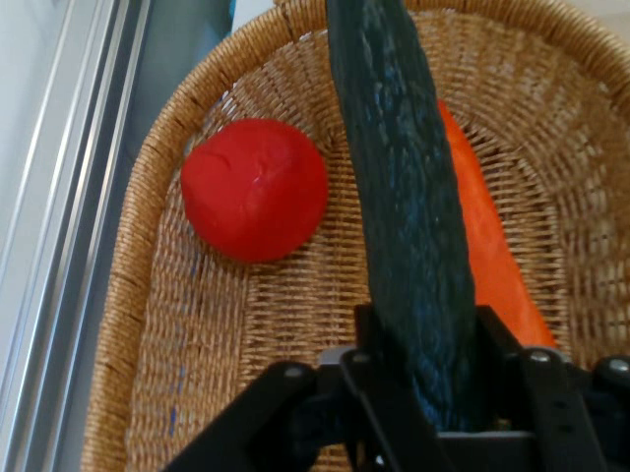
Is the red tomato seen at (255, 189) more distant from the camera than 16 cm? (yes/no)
yes
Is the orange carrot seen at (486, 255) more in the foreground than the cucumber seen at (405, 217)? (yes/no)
no
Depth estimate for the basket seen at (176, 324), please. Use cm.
roughly 33 cm
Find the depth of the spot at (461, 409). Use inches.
roughly 6 in
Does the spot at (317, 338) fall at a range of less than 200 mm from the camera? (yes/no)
no
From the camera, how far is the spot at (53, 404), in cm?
roughly 37 cm
